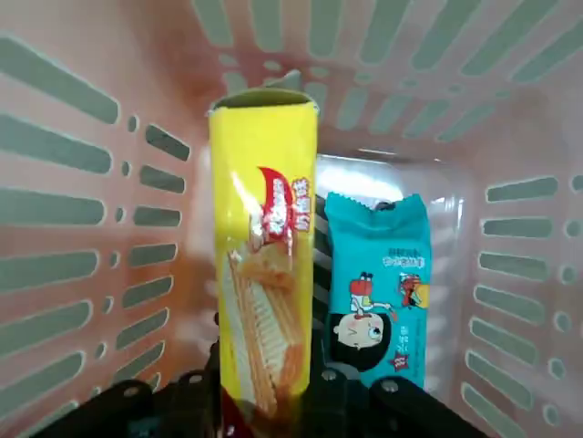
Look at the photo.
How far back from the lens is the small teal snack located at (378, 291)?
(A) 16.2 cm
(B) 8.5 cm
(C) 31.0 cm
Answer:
(A)
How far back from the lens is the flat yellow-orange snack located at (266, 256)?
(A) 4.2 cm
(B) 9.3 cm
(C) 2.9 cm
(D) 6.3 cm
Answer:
(B)
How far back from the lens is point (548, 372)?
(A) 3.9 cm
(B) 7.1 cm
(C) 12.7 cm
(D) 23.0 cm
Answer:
(C)
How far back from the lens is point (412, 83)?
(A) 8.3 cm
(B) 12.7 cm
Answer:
(B)
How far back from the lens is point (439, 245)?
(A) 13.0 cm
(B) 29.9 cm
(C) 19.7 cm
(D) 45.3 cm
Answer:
(C)
